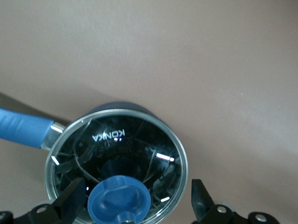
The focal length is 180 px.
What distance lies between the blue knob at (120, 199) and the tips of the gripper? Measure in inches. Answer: 1.4
